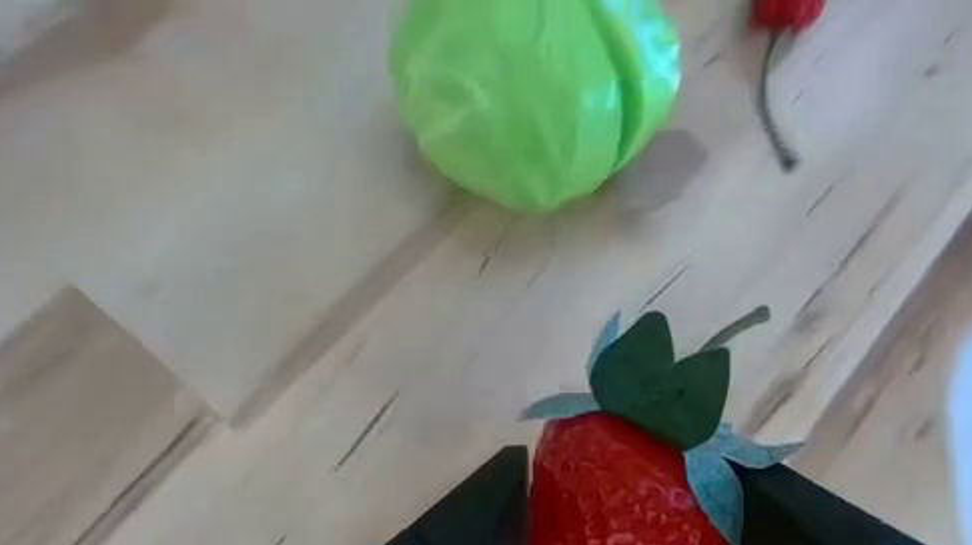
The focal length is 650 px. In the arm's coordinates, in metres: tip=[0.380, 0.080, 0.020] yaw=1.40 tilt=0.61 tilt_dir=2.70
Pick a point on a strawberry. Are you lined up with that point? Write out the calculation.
Strawberry: at (614, 499)
Spot straight below the gripper: (628, 473)
Offset right in the picture ≈ -0.005 m
Offset up in the picture ≈ -0.005 m
Picture right, in the arm's axes = (cos(yaw), sin(yaw)) = (cos(1.40), sin(1.40)) = (0.170, 0.985)
Picture up, in the arm's axes = (-sin(yaw), cos(yaw)) = (-0.985, 0.170)
Move = offset right × picture right + offset up × picture up = -0.005 × (0.170, 0.985) + (-0.005) × (-0.985, 0.170) = (0.004, -0.006) m
Goal = tip + move = (0.380, 0.080) + (0.004, -0.006) = (0.384, 0.074) m
Distance to move = √(0.004² + (-0.006)²) = 0.007 m
Lined up (within 0.02 m)? 0.007 < 0.02, so yes
